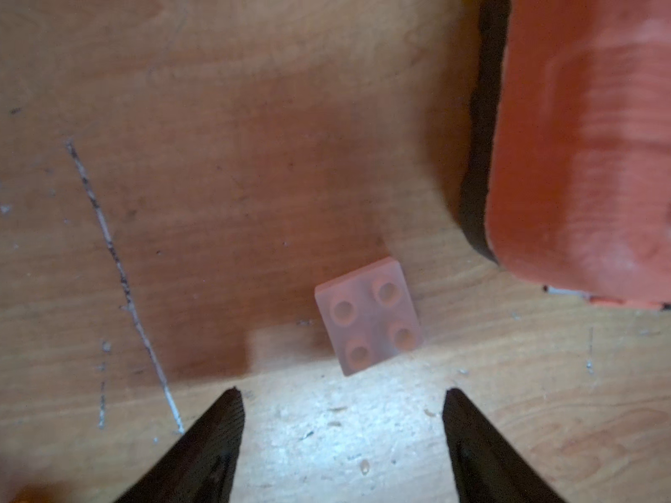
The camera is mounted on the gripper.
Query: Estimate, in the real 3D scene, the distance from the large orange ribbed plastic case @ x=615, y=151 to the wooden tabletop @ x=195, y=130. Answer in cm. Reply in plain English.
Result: I'd say 11.4 cm.
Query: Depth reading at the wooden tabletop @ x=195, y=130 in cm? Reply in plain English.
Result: Looks like 9.8 cm.
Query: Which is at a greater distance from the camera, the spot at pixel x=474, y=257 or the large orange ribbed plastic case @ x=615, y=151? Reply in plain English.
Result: The spot at pixel x=474, y=257 is deeper.
